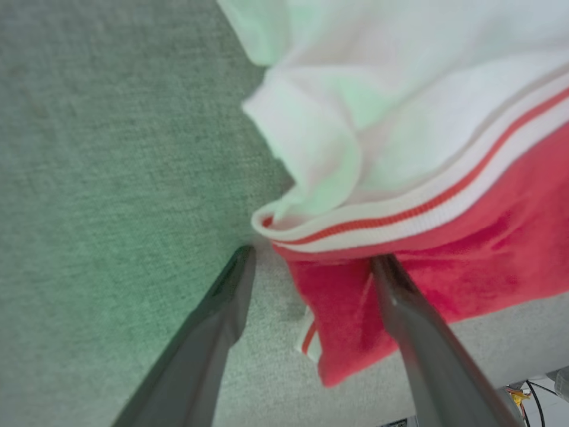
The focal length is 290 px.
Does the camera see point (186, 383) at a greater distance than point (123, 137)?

no

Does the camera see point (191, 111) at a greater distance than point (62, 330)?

no

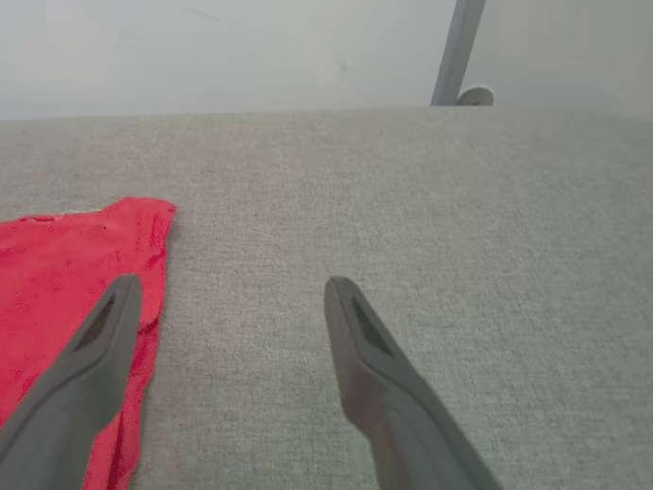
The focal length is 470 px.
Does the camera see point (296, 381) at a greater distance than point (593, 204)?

no

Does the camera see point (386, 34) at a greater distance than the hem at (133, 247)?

yes

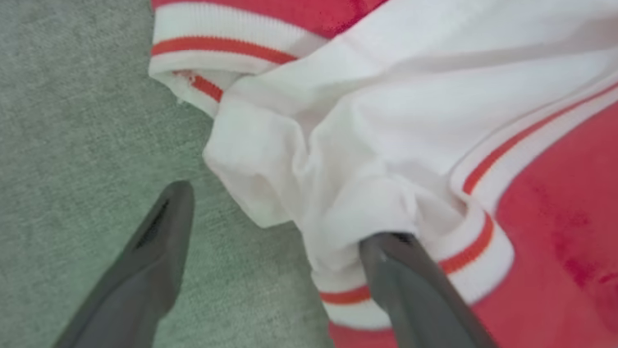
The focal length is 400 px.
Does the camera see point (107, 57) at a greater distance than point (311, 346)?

no

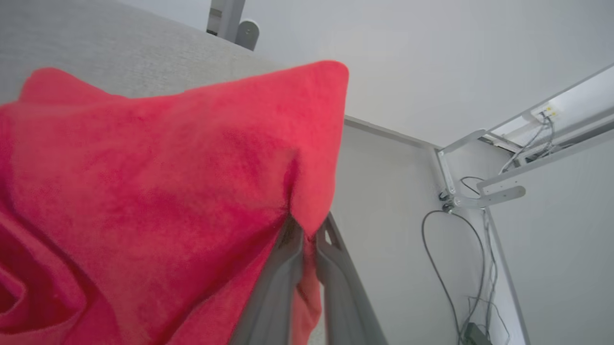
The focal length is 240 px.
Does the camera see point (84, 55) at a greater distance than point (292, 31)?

no

